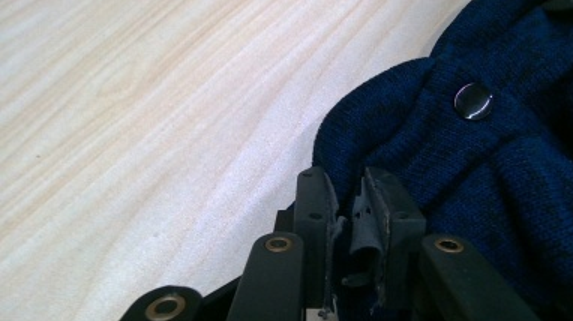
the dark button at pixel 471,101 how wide Approx. 10mm
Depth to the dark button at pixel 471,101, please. Approx. 91mm
